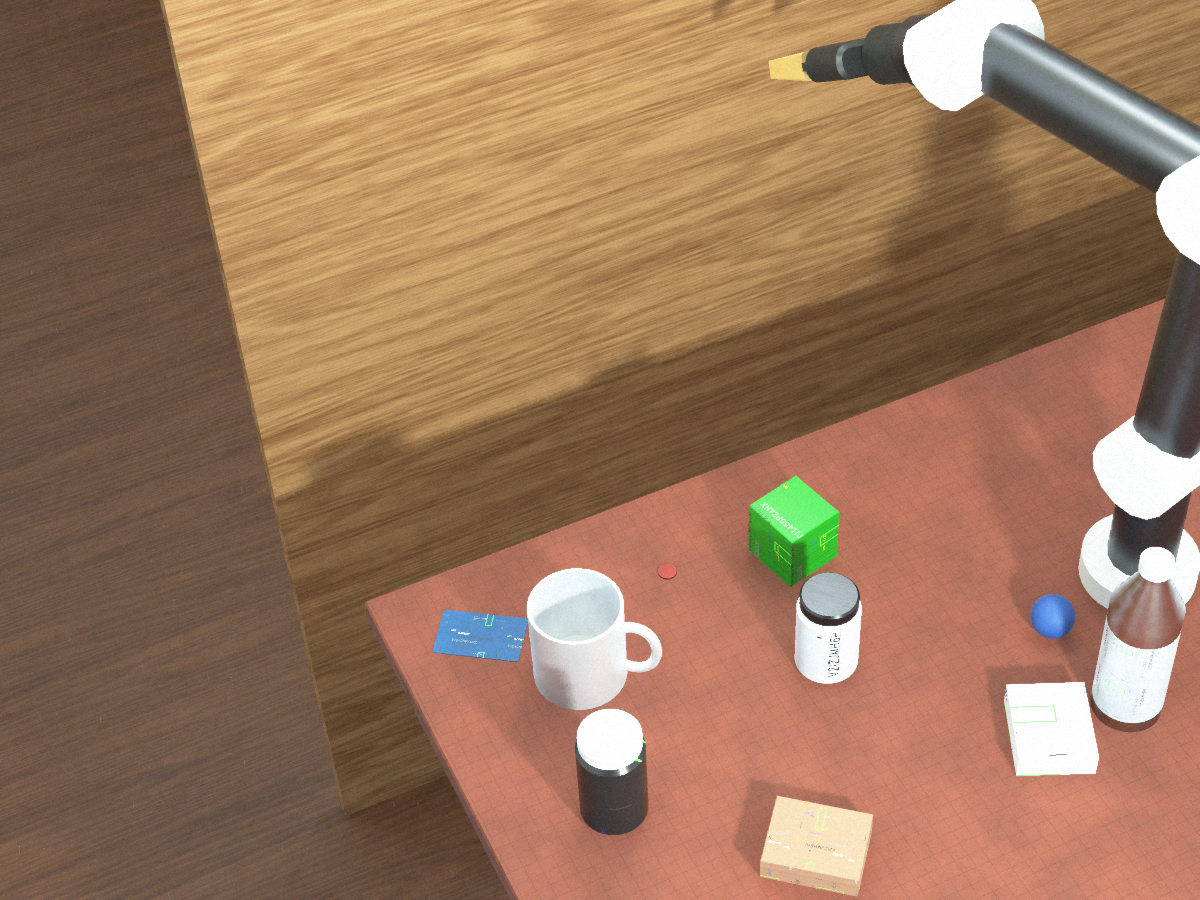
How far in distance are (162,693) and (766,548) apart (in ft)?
4.085

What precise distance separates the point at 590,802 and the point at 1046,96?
2.431ft

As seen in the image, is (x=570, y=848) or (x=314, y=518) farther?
(x=314, y=518)

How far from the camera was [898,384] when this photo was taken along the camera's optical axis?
2.904 meters

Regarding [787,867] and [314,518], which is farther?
[314,518]

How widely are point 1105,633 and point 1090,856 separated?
0.658ft

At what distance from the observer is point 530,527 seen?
277.4 cm

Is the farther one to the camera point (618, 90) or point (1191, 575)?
point (618, 90)

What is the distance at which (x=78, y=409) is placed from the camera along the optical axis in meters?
3.557

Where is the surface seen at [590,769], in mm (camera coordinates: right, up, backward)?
(-8, -281, -1974)

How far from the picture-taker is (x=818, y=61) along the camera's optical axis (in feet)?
6.979

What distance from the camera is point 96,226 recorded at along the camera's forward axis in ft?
12.646

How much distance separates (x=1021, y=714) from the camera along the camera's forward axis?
6.835 ft

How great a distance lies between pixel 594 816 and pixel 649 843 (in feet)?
0.191

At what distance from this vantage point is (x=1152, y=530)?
212.4 cm

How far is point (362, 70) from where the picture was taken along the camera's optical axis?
7.185 ft

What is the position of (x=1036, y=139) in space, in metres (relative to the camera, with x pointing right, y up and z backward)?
(0.525, 0.374, -2.697)
